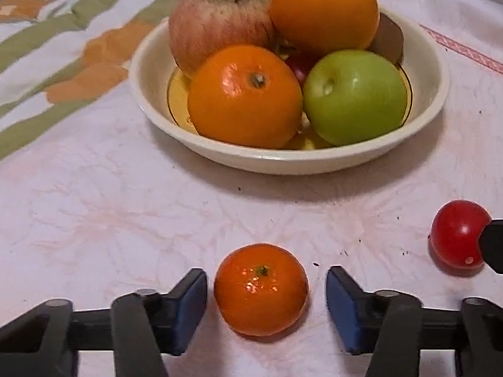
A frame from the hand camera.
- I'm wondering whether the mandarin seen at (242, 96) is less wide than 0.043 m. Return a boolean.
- false
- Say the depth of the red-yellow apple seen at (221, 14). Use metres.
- 0.21 m
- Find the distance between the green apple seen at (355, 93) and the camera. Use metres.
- 0.19 m
